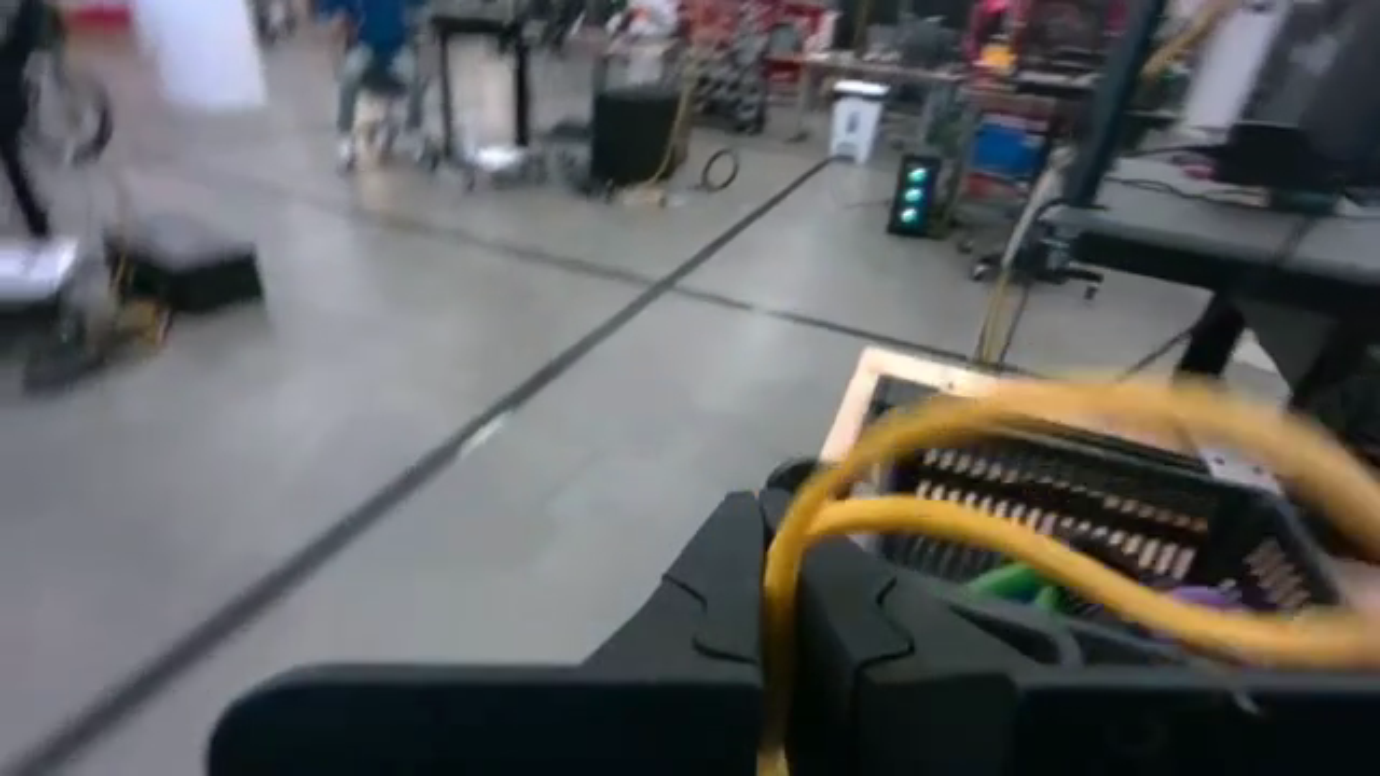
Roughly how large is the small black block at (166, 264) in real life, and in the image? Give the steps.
Actual size ~ 50.5 cm
Edge pixels: (111, 264), (255, 264)
Apparent size = 255 - 111 = 144 px
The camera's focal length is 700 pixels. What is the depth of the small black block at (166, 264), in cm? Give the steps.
Depth = focal length * actual size / apparent size = 700 * 50.5 / 144 = 245.5 cm
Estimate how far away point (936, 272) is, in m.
3.59
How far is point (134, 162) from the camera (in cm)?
384.1
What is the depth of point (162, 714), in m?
1.20
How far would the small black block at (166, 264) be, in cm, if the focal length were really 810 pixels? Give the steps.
Depth = focal length * actual size / apparent size = 810 * 50.5 / 144 = 284.1 cm
